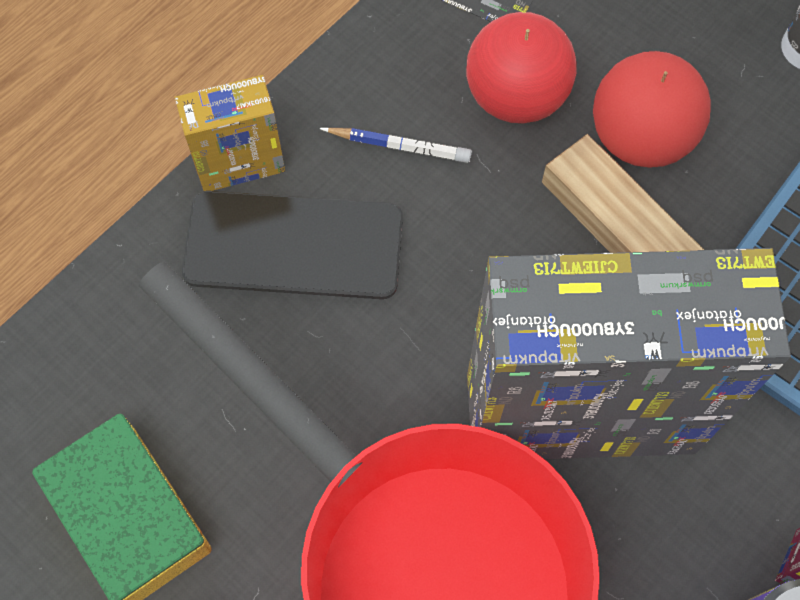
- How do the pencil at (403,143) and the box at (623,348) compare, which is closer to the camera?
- The box.
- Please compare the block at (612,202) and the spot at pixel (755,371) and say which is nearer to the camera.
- The spot at pixel (755,371) is nearer.
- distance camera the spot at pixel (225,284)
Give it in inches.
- Around 32.0in.
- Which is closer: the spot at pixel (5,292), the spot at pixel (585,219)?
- The spot at pixel (585,219) is nearer.
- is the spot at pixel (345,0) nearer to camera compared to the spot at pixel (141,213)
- no
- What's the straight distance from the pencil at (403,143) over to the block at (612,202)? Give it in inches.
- I get 6.3in.
